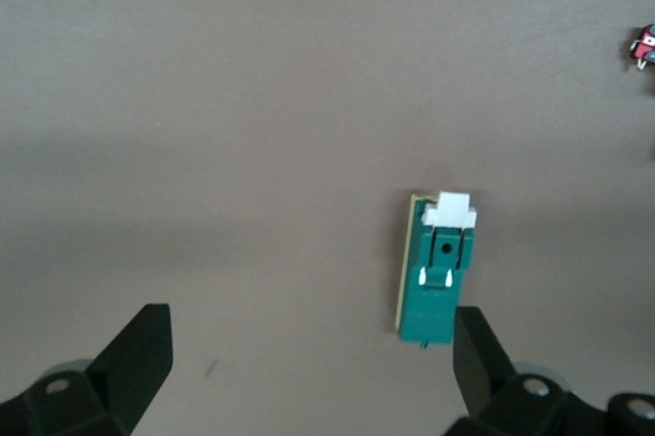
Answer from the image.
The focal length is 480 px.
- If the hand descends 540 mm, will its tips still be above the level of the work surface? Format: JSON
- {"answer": false}
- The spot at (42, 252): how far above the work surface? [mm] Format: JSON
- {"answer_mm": 0}
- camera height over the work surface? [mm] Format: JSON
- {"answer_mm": 396}
